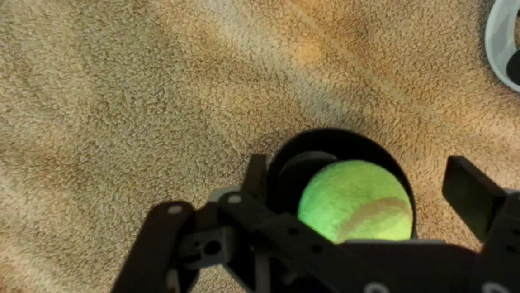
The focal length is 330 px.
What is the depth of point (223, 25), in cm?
22.1
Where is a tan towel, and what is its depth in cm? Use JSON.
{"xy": [173, 64], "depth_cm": 21.4}
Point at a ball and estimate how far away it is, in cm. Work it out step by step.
Location: (354, 206)
Endpoints: (298, 204), (409, 198)
Apparent span = √((409 − 298)² + (204 − 198)²) = 111 px
Physical span ≈ 5.9 cm
Distance = focal length × physical span ÷ apparent span = 330 × 5.9 ÷ 111 = 17.5 cm
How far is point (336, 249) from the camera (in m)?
0.084
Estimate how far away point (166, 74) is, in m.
0.213
